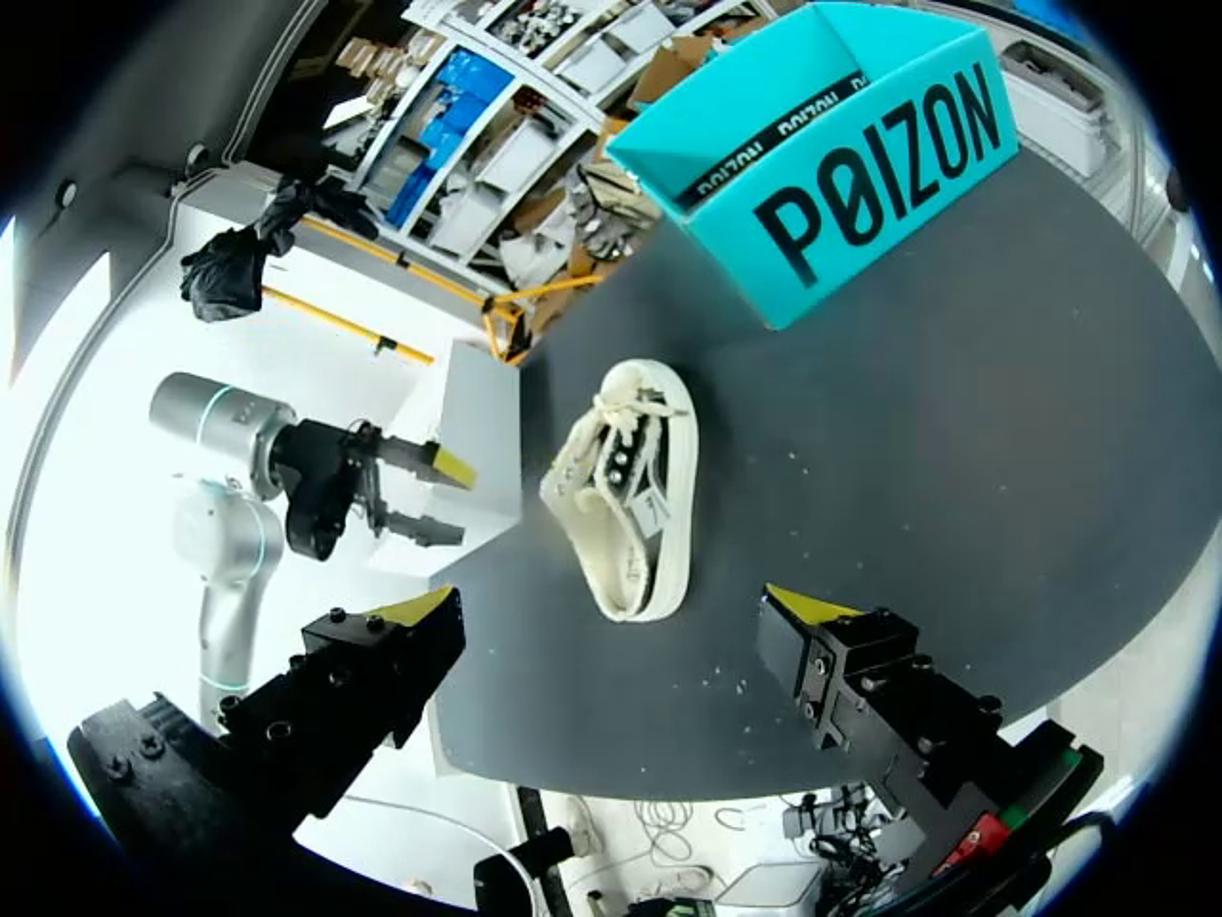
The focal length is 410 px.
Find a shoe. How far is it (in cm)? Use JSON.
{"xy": [617, 488], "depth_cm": 32.0}
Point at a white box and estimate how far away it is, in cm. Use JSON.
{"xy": [510, 167], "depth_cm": 164.1}
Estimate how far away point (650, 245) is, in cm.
53.6
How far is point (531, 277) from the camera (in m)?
2.428
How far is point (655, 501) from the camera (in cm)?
33.9
